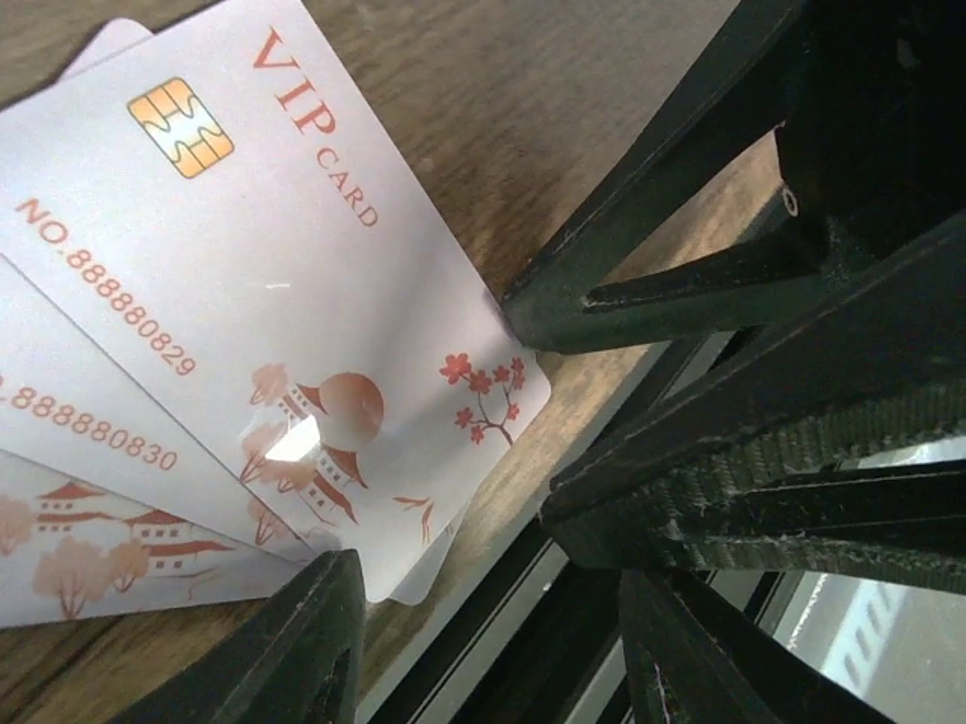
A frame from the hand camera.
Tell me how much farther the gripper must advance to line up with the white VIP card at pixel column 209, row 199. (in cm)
Looks like 1.3 centimetres.
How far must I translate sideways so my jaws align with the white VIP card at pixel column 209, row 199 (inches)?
Roughly 1.6 inches left for the white VIP card at pixel column 209, row 199.
